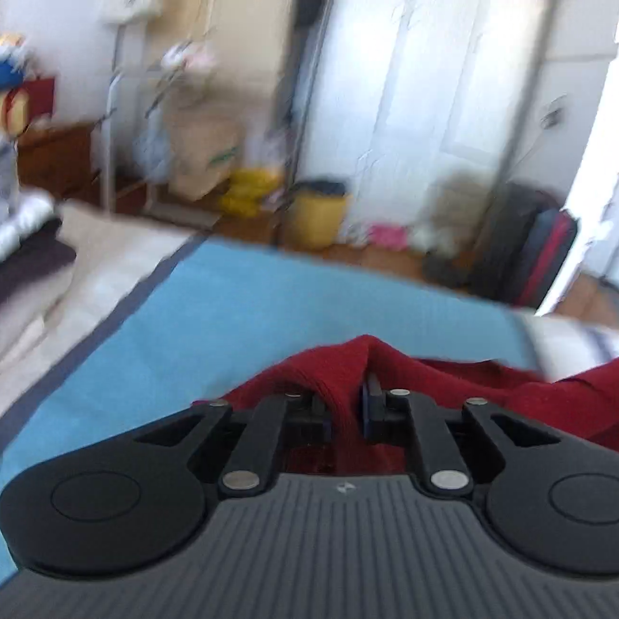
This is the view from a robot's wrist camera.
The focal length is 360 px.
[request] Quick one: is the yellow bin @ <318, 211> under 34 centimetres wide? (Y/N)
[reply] Y
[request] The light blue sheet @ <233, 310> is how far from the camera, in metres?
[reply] Roughly 0.393 metres
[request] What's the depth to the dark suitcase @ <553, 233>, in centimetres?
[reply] Roughly 101.1 centimetres
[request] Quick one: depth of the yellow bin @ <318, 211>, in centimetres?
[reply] Roughly 138.9 centimetres
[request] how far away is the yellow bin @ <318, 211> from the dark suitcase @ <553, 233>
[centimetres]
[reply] Roughly 88.5 centimetres
